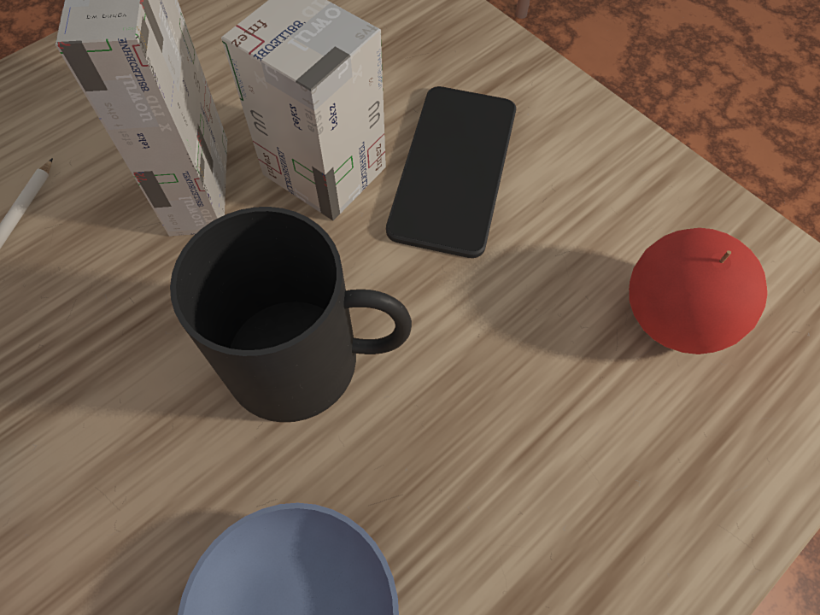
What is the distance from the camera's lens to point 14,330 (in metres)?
0.44

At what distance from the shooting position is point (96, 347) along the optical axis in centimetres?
43.2

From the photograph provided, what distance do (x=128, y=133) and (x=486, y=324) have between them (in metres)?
0.26

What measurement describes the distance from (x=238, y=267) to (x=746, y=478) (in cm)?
34.0

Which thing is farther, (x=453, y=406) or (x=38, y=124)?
(x=38, y=124)

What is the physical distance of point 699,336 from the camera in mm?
386

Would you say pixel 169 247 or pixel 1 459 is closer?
pixel 1 459

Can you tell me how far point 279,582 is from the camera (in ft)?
1.20

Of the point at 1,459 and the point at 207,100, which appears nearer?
the point at 1,459

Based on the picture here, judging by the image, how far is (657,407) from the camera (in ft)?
1.37

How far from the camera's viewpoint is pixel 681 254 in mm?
388

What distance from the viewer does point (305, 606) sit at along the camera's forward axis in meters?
0.36

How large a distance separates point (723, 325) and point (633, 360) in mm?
68

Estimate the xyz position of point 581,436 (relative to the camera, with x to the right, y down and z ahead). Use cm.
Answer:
(11.0, 8.2, 40.9)

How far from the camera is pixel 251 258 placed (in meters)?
0.39

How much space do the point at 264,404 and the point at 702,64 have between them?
147.6cm

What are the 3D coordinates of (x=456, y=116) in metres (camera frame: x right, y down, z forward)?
(0.038, -0.155, 0.517)
